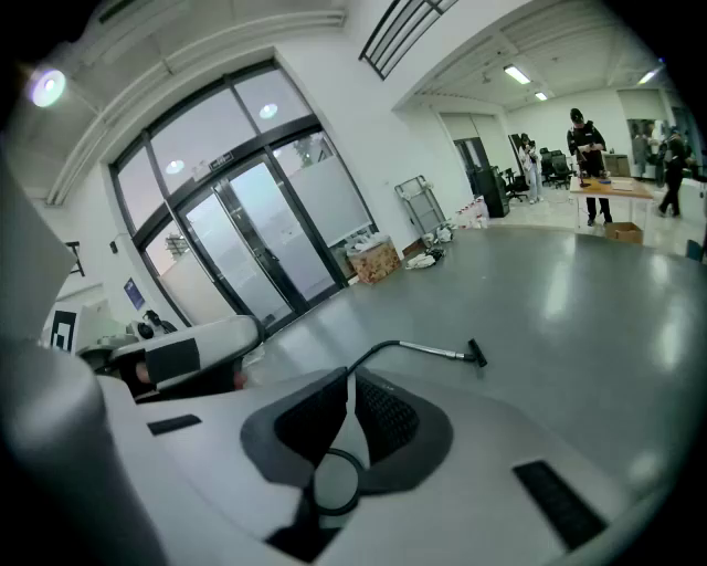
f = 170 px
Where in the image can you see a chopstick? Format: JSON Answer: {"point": null}
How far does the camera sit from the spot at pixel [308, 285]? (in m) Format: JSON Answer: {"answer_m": 2.5}
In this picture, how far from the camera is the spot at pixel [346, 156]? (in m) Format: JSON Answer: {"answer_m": 2.0}
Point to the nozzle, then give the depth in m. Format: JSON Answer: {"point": [477, 352], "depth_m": 0.8}
